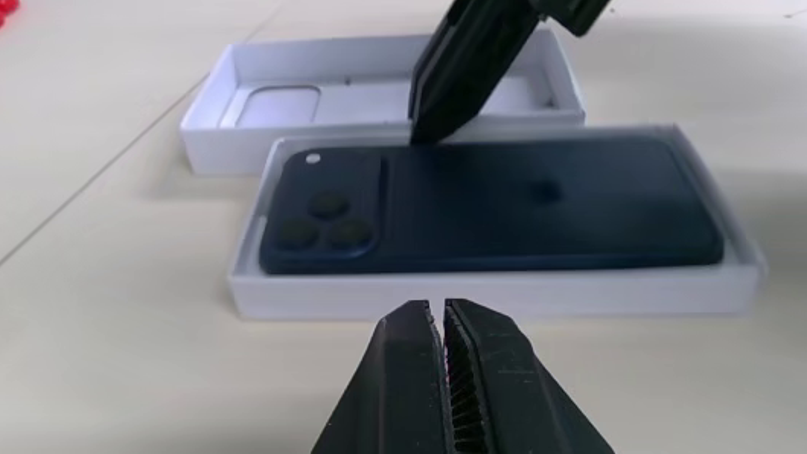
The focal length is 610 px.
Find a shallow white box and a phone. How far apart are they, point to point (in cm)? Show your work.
Shallow white box: pixel (344, 87), depth ≈ 32.8 cm
Phone: pixel (561, 203), depth ≈ 21.6 cm
Gap across the image ≈ 11.3 cm
Depth gap = 32.8 - 21.6 = 11.2 cm
Distance = √(gap across the image² + depth gap²) = √(11.3² + 11.2²) = 15.9 cm
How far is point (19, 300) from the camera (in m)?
0.228
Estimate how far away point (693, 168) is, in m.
0.230
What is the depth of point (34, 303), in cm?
22.5
